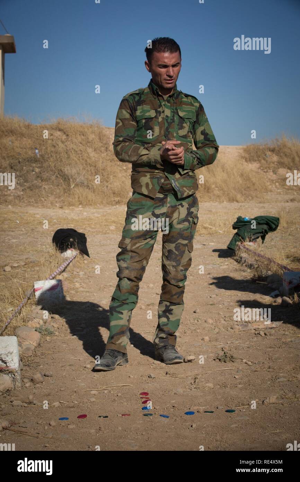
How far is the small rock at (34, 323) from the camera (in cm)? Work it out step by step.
Endpoints: (27, 326), (42, 320)
Actual size ≈ 14.8 cm
Size in the image = √((42 − 27)² + (326 − 320)²) = 16 px
Focal length ≈ 460 px
Distance from the camera = focal length × actual size ÷ size in the image = 460 × 14.8 ÷ 16 = 425.5 cm
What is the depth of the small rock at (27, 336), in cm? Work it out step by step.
Endpoints: (15, 335), (40, 335)
Actual size ≈ 20.7 cm
Size in the image = 40 − 15 = 25 px
Distance from the camera = focal length × actual size ÷ size in the image = 460 × 20.7 ÷ 25 = 380.9 cm
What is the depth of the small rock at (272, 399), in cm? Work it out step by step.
Endpoints: (262, 401), (280, 398)
Actual size ≈ 10.4 cm
Size in the image = √((280 − 262)² + (401 − 398)²) = 18 px
Distance from the camera = focal length × actual size ÷ size in the image = 460 × 10.4 ÷ 18 = 265.8 cm
